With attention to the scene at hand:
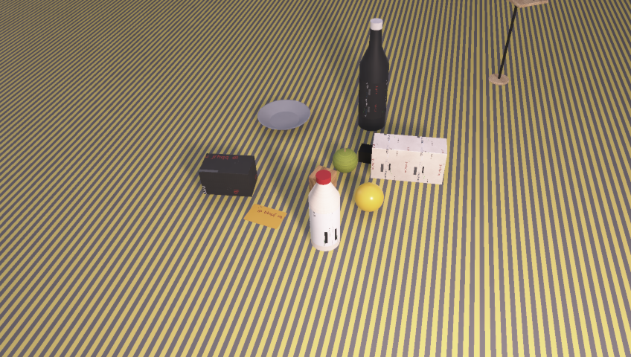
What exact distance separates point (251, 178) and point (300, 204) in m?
0.13

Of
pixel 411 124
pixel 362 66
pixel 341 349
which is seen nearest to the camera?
pixel 341 349

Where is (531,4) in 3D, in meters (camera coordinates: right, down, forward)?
(0.572, -0.460, 1.320)

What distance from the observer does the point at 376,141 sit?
1.18 metres

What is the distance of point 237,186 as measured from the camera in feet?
3.86

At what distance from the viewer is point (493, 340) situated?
895mm

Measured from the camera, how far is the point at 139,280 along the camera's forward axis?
3.353 ft

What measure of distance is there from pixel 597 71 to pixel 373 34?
0.83 m

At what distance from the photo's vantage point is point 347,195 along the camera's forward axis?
118.6 centimetres

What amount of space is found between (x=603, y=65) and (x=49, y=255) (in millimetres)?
1664

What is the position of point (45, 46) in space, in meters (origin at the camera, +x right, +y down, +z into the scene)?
(-0.989, -0.484, 1.829)

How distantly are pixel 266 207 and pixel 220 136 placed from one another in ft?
1.05

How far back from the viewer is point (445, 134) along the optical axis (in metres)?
1.35

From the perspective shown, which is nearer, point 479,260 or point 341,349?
point 341,349

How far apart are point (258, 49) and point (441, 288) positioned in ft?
3.67

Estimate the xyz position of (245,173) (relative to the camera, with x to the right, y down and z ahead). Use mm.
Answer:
(-162, -11, 1147)

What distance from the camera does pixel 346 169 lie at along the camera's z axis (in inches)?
47.97

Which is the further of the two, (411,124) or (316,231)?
(411,124)

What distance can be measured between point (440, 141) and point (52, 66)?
4.419 ft

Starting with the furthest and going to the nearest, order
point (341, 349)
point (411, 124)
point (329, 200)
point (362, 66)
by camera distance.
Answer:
point (411, 124) → point (362, 66) → point (329, 200) → point (341, 349)

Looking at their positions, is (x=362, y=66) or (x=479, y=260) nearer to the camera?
(x=479, y=260)

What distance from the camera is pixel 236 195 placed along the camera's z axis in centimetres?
119.6

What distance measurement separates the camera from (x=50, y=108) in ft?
4.97
